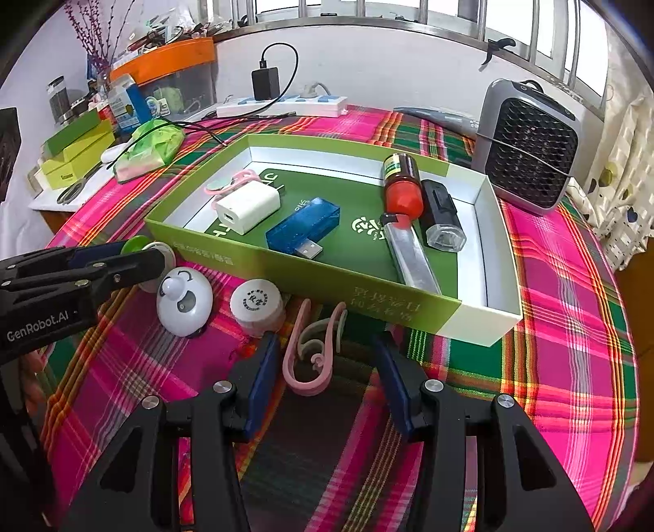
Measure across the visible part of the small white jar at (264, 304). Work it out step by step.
Actual span ≈ 2.6 cm
Edge pixels: (233, 316), (282, 298)
Span in pixels = √((282 - 233)² + (316 - 298)²) = 52 px
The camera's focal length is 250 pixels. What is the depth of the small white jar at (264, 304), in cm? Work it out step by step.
Distance = focal length × actual span / span in pixels = 250 × 2.6 / 52 = 12.5 cm
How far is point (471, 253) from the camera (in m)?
0.164
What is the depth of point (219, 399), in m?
0.068
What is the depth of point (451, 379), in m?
0.111
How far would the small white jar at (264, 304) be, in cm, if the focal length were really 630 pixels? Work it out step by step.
Distance = focal length × actual span / span in pixels = 630 × 2.6 / 52 = 31.5 cm
